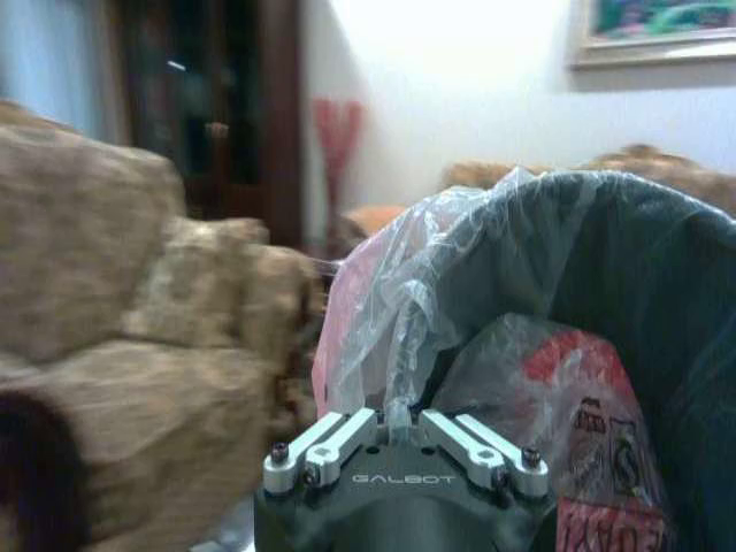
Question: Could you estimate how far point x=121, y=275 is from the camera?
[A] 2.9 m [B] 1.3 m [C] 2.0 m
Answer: B

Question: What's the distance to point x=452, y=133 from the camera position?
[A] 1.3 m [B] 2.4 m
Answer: B

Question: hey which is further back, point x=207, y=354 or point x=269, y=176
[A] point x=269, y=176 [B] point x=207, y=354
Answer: A

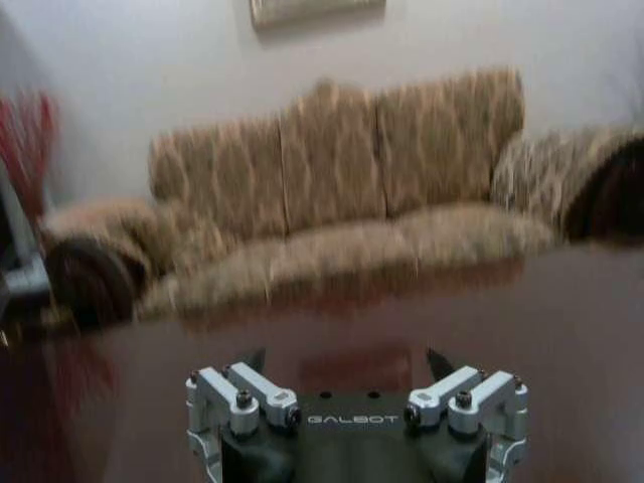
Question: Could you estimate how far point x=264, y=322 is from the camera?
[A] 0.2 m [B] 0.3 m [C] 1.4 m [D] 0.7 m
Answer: D

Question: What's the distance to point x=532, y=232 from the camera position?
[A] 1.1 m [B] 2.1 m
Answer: A

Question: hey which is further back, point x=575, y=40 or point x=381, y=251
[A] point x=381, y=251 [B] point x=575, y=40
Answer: B

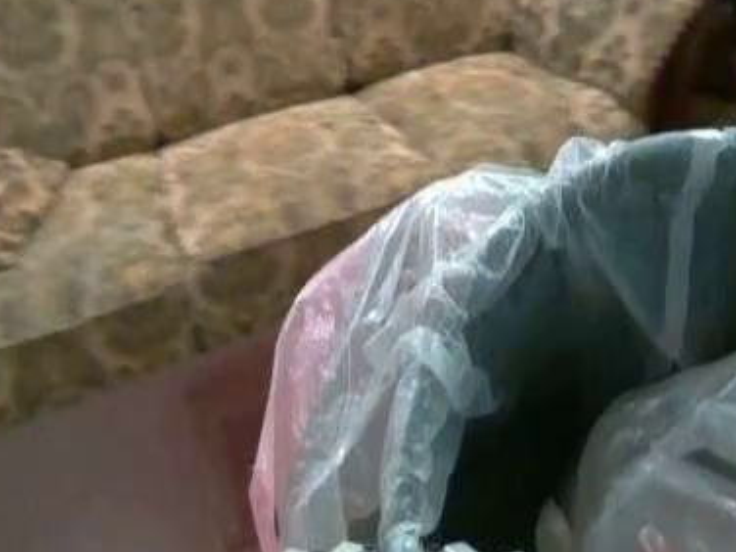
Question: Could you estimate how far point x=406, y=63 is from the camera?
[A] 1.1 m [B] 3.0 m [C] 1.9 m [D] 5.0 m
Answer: C

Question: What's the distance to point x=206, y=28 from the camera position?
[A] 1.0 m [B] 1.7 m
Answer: B

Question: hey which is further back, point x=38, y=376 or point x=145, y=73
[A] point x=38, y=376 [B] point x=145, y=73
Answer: B

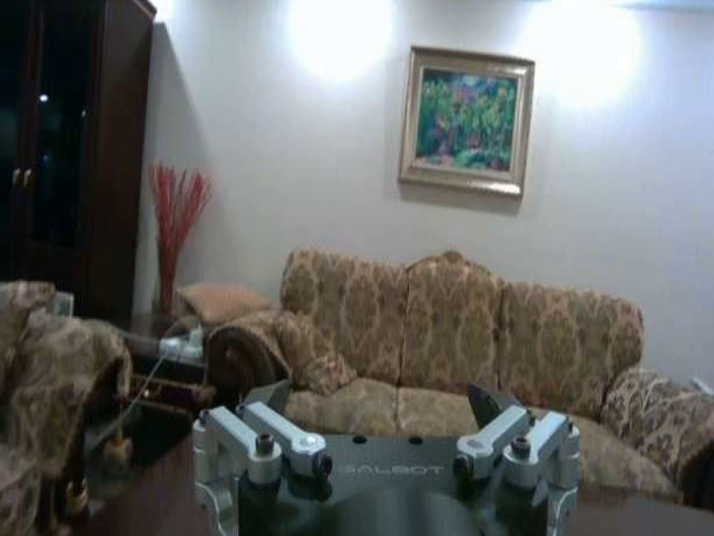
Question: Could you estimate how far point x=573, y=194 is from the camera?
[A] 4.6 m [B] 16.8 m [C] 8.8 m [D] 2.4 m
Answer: D

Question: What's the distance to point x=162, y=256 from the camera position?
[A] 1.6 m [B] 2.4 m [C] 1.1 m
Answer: B

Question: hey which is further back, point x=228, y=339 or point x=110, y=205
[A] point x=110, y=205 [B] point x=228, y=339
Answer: A

